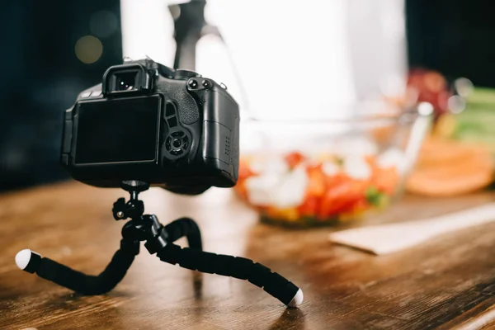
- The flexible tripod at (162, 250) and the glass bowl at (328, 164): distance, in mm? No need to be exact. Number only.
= 292
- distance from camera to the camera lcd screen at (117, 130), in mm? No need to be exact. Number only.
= 556
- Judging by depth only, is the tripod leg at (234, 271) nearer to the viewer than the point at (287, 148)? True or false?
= True
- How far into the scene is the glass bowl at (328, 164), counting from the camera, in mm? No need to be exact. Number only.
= 813
